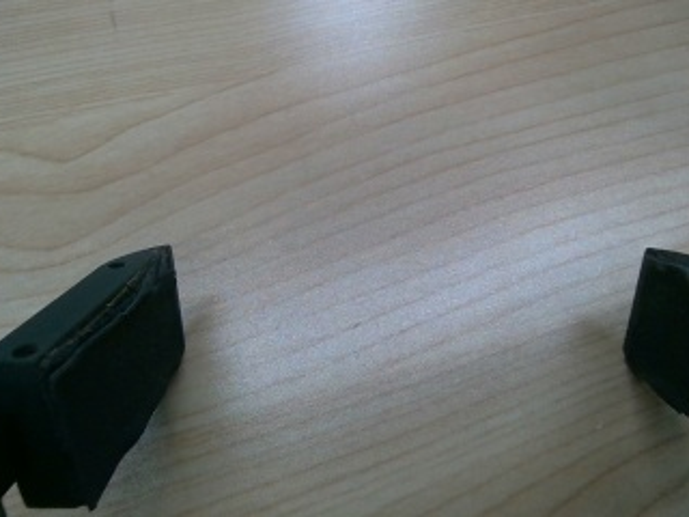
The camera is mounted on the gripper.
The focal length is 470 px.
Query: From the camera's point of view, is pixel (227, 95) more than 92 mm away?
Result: Yes
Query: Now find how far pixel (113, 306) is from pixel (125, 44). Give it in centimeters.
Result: Somewhere around 9.9 cm.
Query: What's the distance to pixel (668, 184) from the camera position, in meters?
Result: Pixel (668, 184) sits about 0.111 m away.
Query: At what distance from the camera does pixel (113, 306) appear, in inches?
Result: It's roughly 2.7 in from the lens.
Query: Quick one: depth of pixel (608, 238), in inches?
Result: It's 4.1 in away.
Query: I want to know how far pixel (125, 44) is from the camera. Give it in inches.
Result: Maybe 5.3 in.
